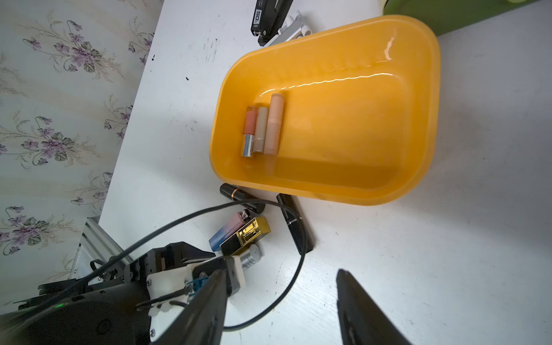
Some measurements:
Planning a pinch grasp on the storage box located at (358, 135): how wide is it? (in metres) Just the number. 0.164
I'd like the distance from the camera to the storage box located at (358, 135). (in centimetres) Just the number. 23.2
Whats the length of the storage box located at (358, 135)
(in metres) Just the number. 0.245
